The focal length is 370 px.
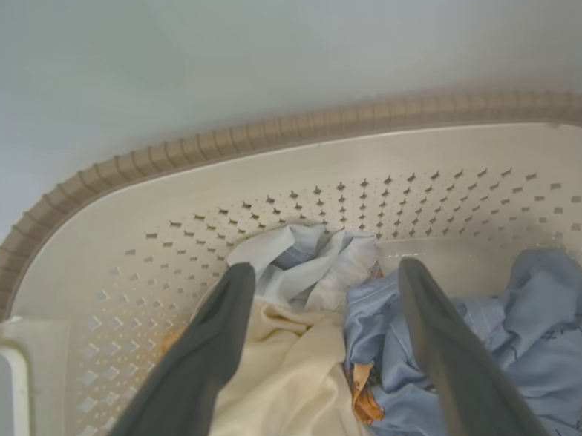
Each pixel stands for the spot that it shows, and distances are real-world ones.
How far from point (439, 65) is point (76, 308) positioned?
181mm

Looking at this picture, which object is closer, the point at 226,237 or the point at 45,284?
the point at 45,284

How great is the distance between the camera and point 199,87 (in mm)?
122

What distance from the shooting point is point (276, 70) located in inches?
4.71

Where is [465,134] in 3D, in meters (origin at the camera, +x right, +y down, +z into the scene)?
(0.074, -0.035, 0.147)

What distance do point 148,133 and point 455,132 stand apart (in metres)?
0.12

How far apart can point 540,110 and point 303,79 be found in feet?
0.32

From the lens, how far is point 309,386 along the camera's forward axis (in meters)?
0.18

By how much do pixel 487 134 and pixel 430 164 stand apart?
29mm

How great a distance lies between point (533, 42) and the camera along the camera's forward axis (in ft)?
0.40

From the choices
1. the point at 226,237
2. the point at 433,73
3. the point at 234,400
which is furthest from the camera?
the point at 226,237

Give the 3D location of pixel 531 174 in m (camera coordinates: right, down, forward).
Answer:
(0.115, -0.020, 0.161)

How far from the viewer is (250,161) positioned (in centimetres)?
15.5

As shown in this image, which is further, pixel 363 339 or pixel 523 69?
pixel 363 339

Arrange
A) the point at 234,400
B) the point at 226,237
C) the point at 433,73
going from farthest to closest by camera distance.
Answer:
the point at 226,237
the point at 234,400
the point at 433,73

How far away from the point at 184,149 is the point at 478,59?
0.12 m

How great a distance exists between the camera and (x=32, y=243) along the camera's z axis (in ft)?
0.49

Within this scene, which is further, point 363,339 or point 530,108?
point 363,339

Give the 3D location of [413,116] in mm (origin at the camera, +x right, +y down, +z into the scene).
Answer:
(51, -42, 146)

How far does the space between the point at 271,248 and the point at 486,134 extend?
0.409ft

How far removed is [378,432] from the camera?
195 millimetres

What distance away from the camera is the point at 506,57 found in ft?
0.42

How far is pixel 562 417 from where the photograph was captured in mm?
162
